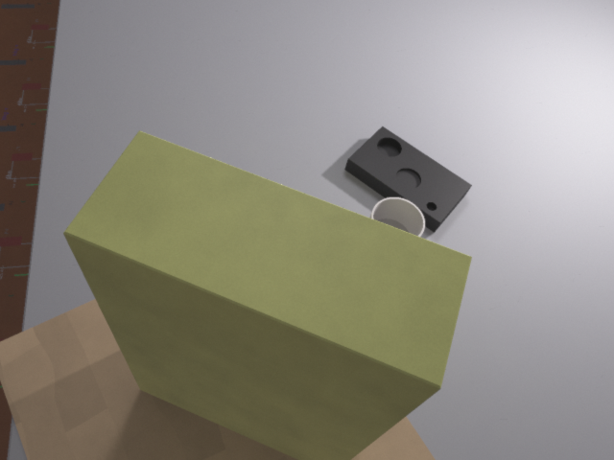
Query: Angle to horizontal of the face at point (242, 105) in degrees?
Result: 0
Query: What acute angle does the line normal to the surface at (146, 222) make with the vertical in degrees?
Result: 0
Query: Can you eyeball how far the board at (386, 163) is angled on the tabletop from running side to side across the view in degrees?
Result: 39
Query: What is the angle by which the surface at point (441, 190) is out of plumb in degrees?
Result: 90
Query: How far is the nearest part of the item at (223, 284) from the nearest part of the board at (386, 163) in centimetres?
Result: 19.0
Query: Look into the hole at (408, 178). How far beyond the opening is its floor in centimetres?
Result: 0.4
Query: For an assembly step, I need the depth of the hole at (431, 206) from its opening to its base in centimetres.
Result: 0.7
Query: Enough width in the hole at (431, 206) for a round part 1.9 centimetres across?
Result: no
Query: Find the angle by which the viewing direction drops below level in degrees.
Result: 58
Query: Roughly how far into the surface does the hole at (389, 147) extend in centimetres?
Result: 1.0
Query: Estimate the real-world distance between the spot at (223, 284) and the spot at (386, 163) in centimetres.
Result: 37.7
